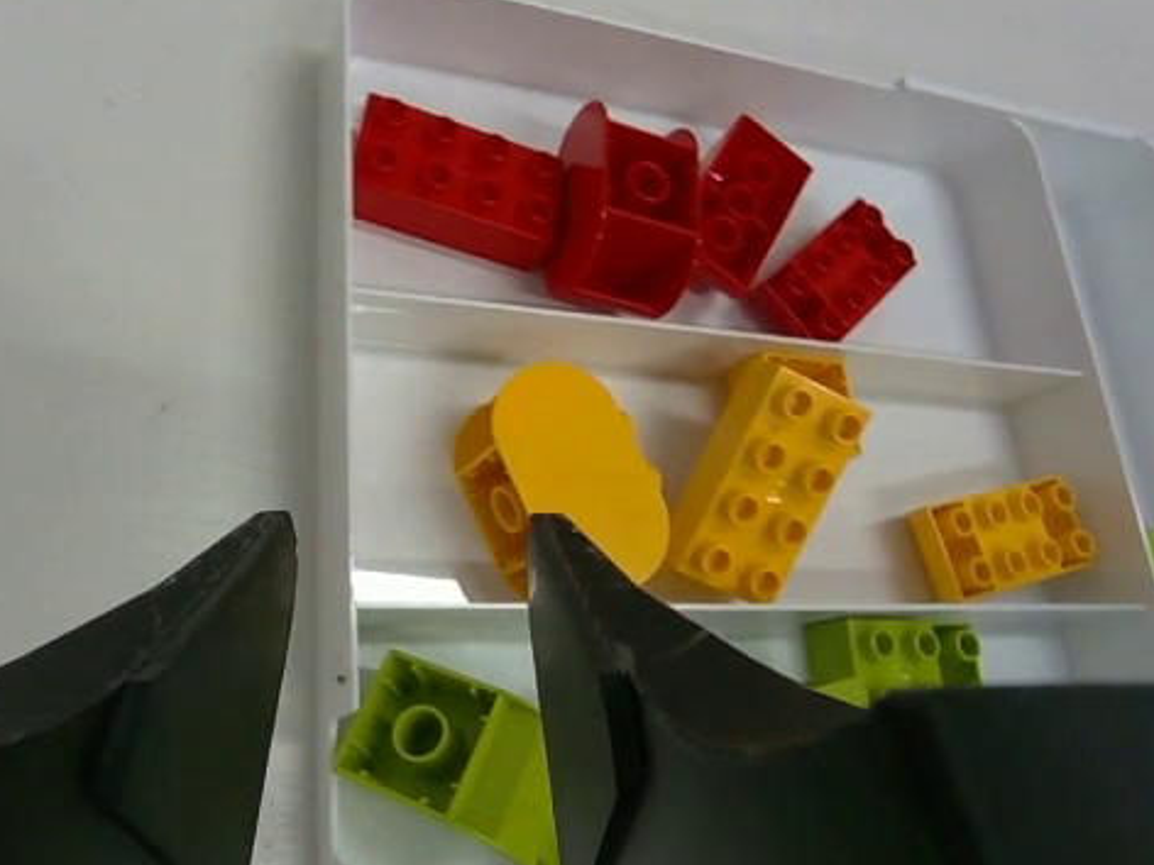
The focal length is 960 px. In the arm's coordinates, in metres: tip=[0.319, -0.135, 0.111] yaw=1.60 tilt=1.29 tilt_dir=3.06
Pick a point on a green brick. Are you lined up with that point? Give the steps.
Green brick: at (446, 744)
Spot straight below the gripper: (298, 641)
Error right in the image ≈ 0.029 m
Error up in the image ≈ -0.026 m
Image right, in the arm's axes = (cos(yaw), sin(yaw)) = (cos(1.60), sin(1.60)) = (-0.029, 1.000)
Image up, in the arm's axes = (-sin(yaw), cos(yaw)) = (-1.000, -0.029)
Move = error right * image right + error up * image up = 0.029 * (-0.029, 1.000) + (-0.026) * (-1.000, -0.029) = (0.025, 0.030) m
Target = tip + move = (0.319, -0.135) + (0.025, 0.030) = (0.344, -0.105) m
Length of the move = sqrt(0.025^2 + 0.030^2) = 0.039 m
Lined up (within 0.02 m)? 0.039 >= 0.02, so no
